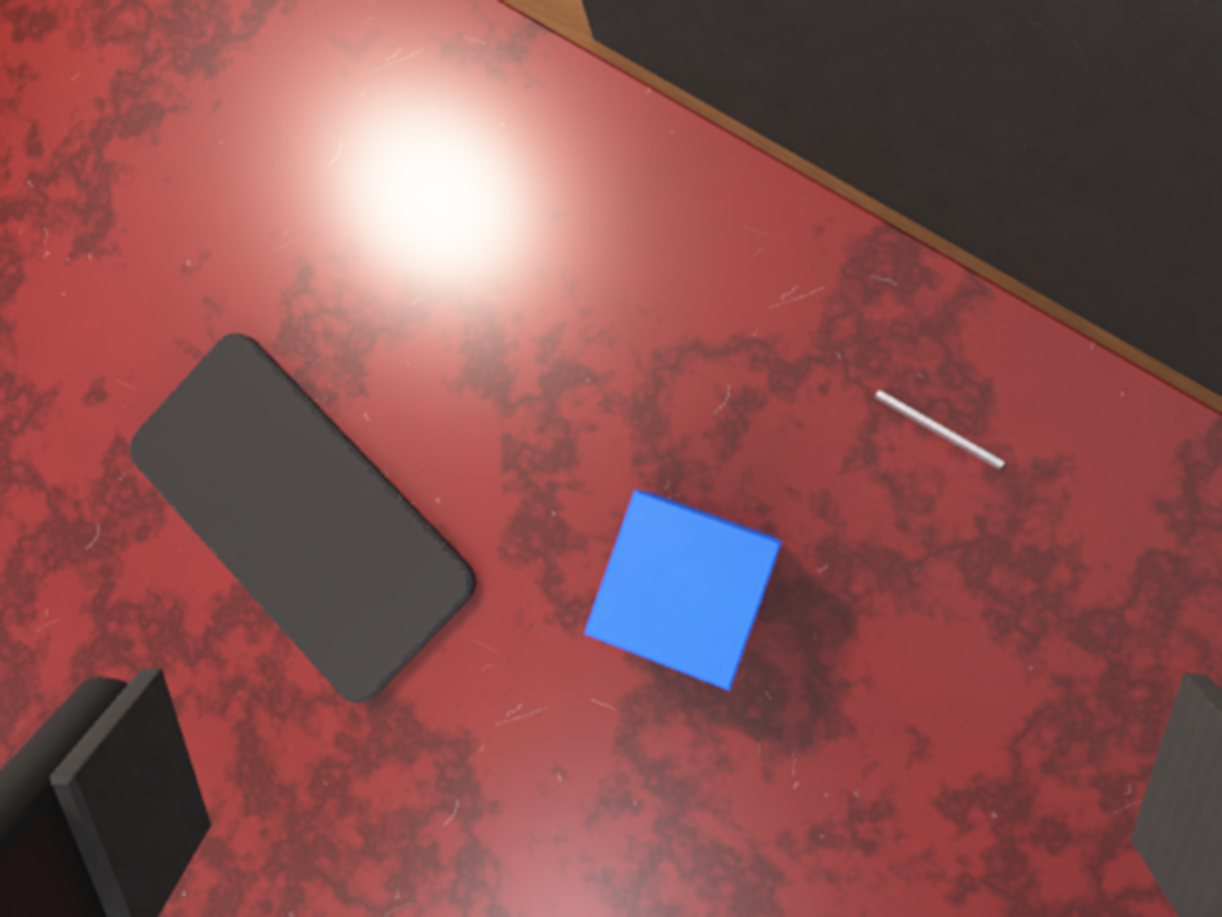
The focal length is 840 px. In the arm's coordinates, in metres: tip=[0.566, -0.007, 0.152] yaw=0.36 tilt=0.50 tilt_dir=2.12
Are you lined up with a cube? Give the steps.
Cube: pixel (682, 587)
Going straight down, the gripper lands at: (714, 582)
Offset right in the picture ≈ -0.011 m
Offset up in the picture ≈ -0.001 m
Picture right, in the arm's axes = (cos(yaw), sin(yaw)) = (cos(0.36), sin(0.36)) = (0.936, 0.352)
Picture up, in the arm's axes = (-sin(yaw), cos(yaw)) = (-0.352, 0.936)
Move = offset right × picture right + offset up × picture up = -0.011 × (0.936, 0.352) + (-0.001) × (-0.352, 0.936) = (-0.010, -0.005) m
Target = tip + move = (0.566, -0.007) + (-0.010, -0.005) = (0.556, -0.012) m
Length of the move = √((-0.010)² + (-0.005)²) = 0.011 m
Lined up (within 0.02 m)? 0.011 < 0.02, so yes
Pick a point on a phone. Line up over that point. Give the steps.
Phone: pixel (302, 518)
Going straight down, the gripper lands at: (714, 582)
Offset right in the picture ≈ -0.176 m
Offset up in the picture ≈ 0.023 m
Picture right, in the arm's axes = (cos(yaw), sin(yaw)) = (cos(0.36), sin(0.36)) = (0.936, 0.352)
Picture up, in the arm's axes = (-sin(yaw), cos(yaw)) = (-0.352, 0.936)
Move = offset right × picture right + offset up × picture up = -0.176 × (0.936, 0.352) + 0.023 × (-0.352, 0.936) = (-0.173, -0.040) m
Target = tip + move = (0.566, -0.007) + (-0.173, -0.040) = (0.393, -0.047) m
Length of the move = √((-0.173)² + (-0.040)²) = 0.178 m
Lined up before moving (within 0.02 m)? 0.178 ≥ 0.02, so no
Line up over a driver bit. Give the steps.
Driver bit: pixel (940, 428)
Going straight down, the gripper lands at: (714, 582)
Offset right in the picture ≈ 0.086 m
Offset up in the picture ≈ 0.056 m
Picture right, in the arm's axes = (cos(yaw), sin(yaw)) = (cos(0.36), sin(0.36)) = (0.936, 0.352)
Picture up, in the arm's axes = (-sin(yaw), cos(yaw)) = (-0.352, 0.936)
Move = offset right × picture right + offset up × picture up = 0.086 × (0.936, 0.352) + 0.056 × (-0.352, 0.936) = (0.061, 0.083) m
Target = tip + move = (0.566, -0.007) + (0.061, 0.083) = (0.627, 0.076) m
Length of the move = √(0.061² + 0.083²) = 0.103 m
Lined up before moving (within 0.02 m)? 0.103 ≥ 0.02, so no
